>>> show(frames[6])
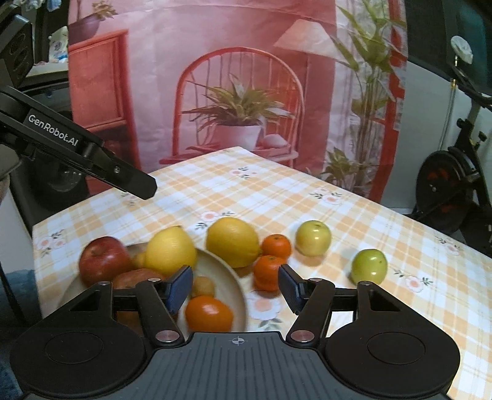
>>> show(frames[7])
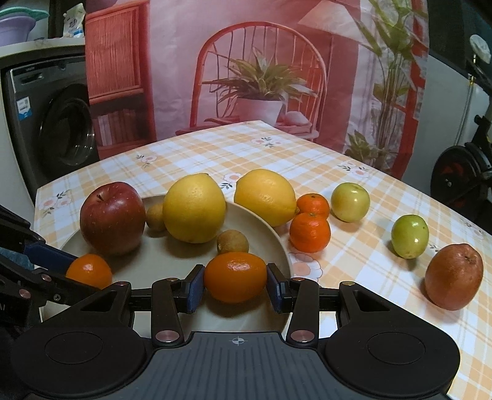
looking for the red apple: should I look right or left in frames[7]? left
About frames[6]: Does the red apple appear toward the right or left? left
